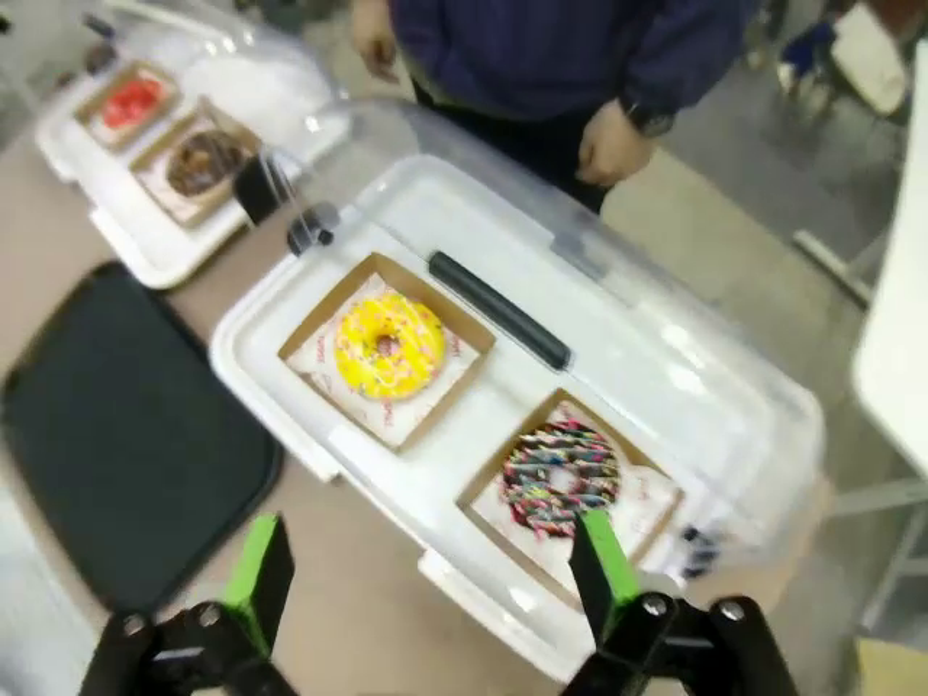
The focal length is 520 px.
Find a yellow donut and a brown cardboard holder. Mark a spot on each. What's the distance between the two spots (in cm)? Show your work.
Yellow donut: pixel (387, 340), depth ≈ 44.8 cm
Brown cardboard holder: pixel (408, 283), depth ≈ 45.9 cm
Gap across the image ≈ 5.3 cm
Depth gap = 45.9 - 44.8 = 1.1 cm
Straight-line distance = √(gap across the image² + depth gap²) = √(5.3² + 1.1²) = 5.4 cm
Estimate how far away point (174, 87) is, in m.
0.56
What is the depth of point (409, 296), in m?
0.47
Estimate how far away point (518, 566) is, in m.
0.40
